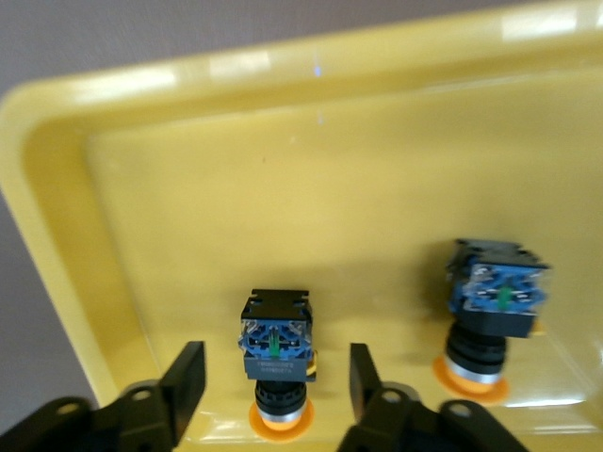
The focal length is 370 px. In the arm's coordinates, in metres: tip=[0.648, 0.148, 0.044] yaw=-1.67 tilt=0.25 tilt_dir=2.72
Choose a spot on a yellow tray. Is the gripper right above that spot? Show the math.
Yellow tray: pixel (321, 165)
Going straight down, the gripper lands at: (285, 332)
Offset right in the picture ≈ 0.016 m
Offset up in the picture ≈ 0.079 m
Picture right, in the arm's axes = (cos(yaw), sin(yaw)) = (cos(-1.67), sin(-1.67)) = (-0.099, -0.995)
Picture up, in the arm's axes = (-sin(yaw), cos(yaw)) = (0.995, -0.099)
Move = offset right × picture right + offset up × picture up = 0.016 × (-0.099, -0.995) + 0.079 × (0.995, -0.099) = (0.077, -0.024) m
New position = tip + move = (0.648, 0.148) + (0.077, -0.024) = (0.725, 0.124) m
Distance to move = √(0.077² + (-0.024)²) = 0.081 m
Lined up (within 0.02 m)? 0.081 ≥ 0.02, so no
